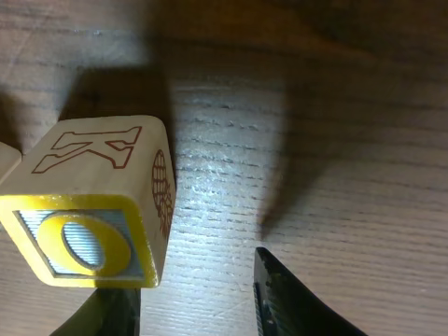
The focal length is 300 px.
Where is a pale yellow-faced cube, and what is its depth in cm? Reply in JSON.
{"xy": [83, 200], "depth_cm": 5.5}
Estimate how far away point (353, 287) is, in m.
0.111
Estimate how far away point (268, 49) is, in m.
0.065
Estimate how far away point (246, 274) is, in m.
0.113
